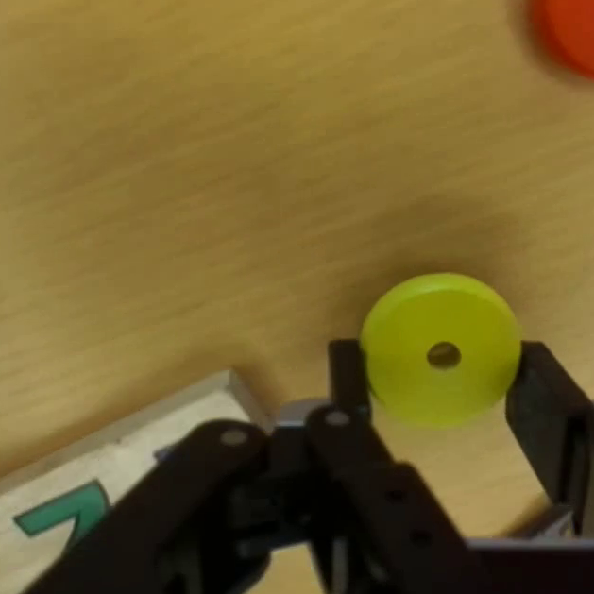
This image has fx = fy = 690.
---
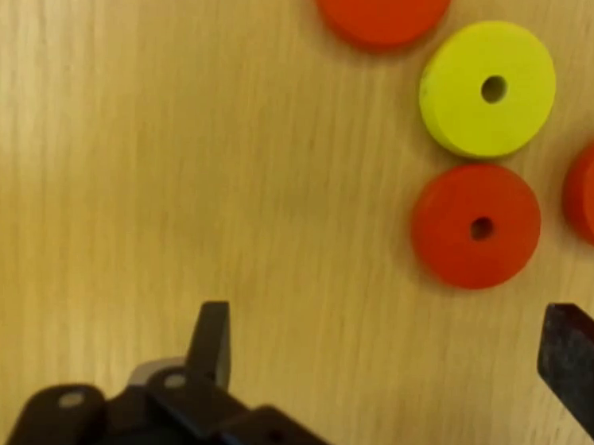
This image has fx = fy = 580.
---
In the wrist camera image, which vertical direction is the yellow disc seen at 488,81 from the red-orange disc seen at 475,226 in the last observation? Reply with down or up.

Up.

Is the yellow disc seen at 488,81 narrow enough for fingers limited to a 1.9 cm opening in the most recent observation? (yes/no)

No.

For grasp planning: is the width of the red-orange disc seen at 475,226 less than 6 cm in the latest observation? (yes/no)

Yes.

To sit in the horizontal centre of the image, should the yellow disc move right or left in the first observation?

Left.

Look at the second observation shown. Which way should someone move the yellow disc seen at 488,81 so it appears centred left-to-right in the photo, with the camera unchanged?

Left.

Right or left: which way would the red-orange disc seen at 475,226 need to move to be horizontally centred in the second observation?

Left.

